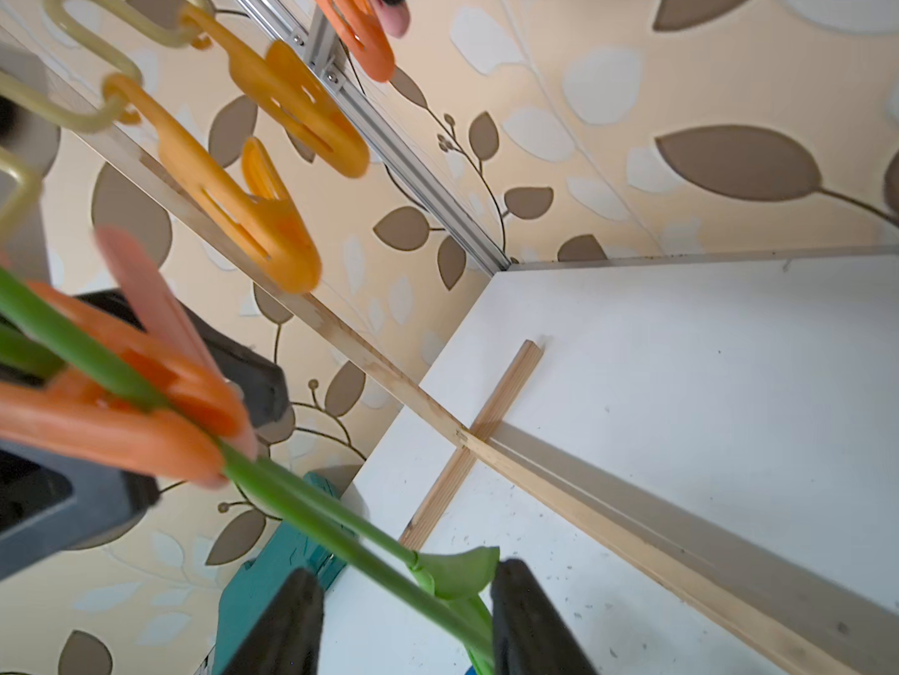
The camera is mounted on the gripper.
### If the orange clothespin seen at (357, 37) and the stem seen at (822, 192) were both pushed leftward across the camera's view, which of the stem seen at (822, 192) or the orange clothespin seen at (357, 37) would be in the lead?
the orange clothespin

### Suppose a gust pushed the stem seen at (822, 192) rightward in the camera's view. Would that bring it nearer to the orange clothespin seen at (357, 37) side to side?
no

### If a function returns true when its first argument is farther from the camera, does `check(the orange clothespin seen at (357, 37), the stem seen at (822, 192))` return true?
no

